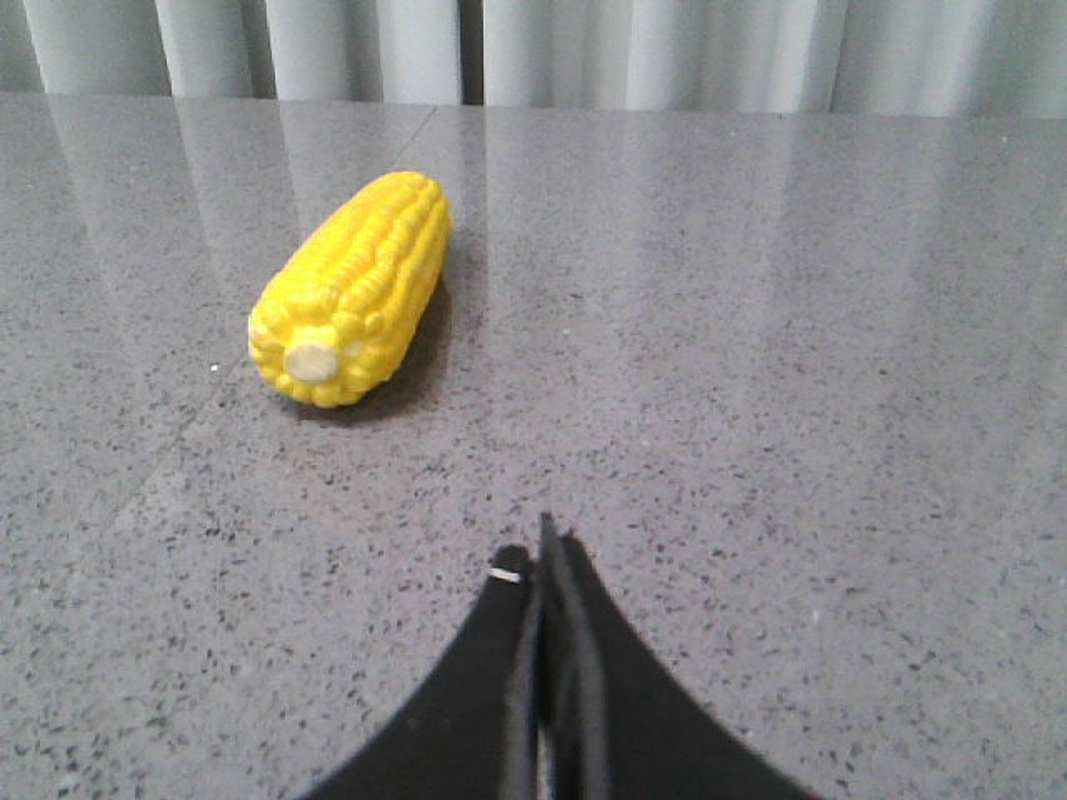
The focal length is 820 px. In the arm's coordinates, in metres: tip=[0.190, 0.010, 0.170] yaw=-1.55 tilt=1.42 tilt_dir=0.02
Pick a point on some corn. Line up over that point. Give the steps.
Corn: pixel (330, 324)
Spot straight below the gripper: below the image
Gap right in the image ≈ -0.064 m
Gap up in the image ≈ 0.142 m
Image right, in the arm's axes = (cos(yaw), sin(yaw)) = (cos(-1.55), sin(-1.55)) = (0.021, -1.000)
Image up, in the arm's axes = (-sin(yaw), cos(yaw)) = (1.000, 0.021)
Move = gap right × image right + gap up × image up = -0.064 × (0.021, -1.000) + 0.142 × (1.000, 0.021) = (0.141, 0.067) m
New position = tip + move = (0.190, 0.010) + (0.141, 0.067) = (0.331, 0.077) m
Distance to move = √(0.141² + 0.067²) = 0.156 m
Lined up already (within 0.02 m)? 0.156 ≥ 0.02, so no
